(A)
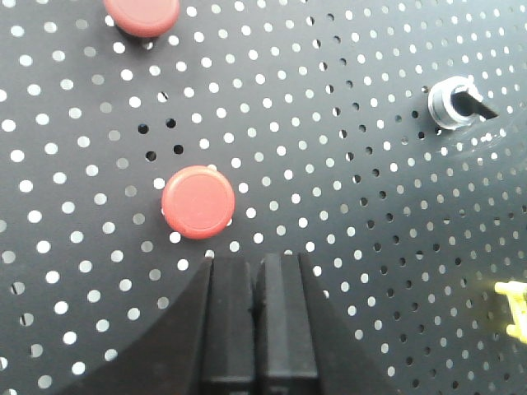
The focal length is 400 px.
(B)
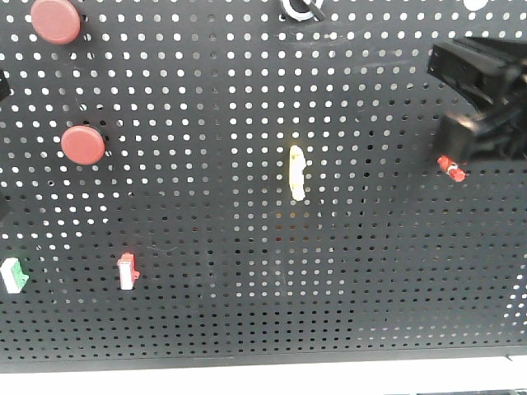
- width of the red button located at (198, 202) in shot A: 1.5 inches.
